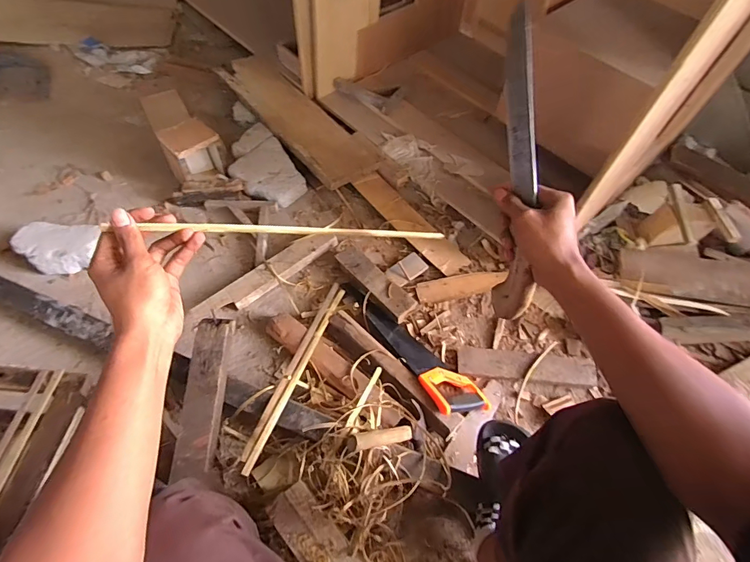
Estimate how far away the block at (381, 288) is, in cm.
102.8
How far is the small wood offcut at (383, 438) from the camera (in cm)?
76.2
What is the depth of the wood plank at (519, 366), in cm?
95.3
